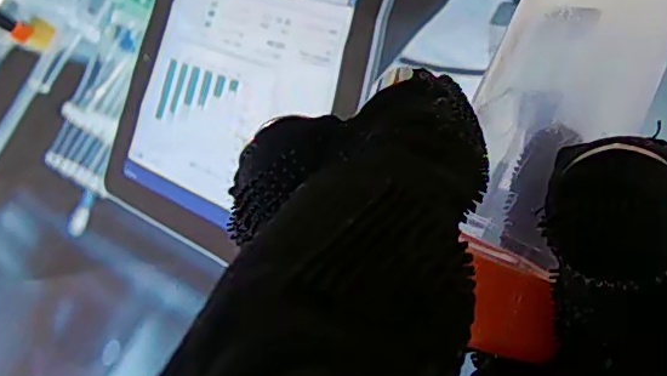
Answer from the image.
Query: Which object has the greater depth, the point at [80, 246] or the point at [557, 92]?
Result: The point at [80, 246]
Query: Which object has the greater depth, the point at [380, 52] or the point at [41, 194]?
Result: The point at [41, 194]
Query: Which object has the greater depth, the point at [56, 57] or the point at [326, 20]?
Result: The point at [56, 57]
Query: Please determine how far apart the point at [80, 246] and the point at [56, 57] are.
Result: About 0.312 m
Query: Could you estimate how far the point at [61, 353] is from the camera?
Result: About 0.905 m
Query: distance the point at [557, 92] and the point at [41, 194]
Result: About 0.989 m
